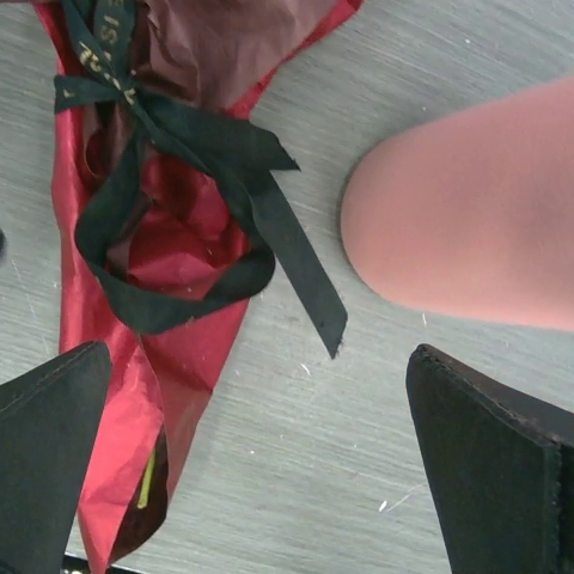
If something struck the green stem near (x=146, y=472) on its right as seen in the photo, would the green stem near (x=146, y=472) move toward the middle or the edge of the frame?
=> The edge.
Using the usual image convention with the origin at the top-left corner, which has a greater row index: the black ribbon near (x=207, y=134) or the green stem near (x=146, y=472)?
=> The green stem.
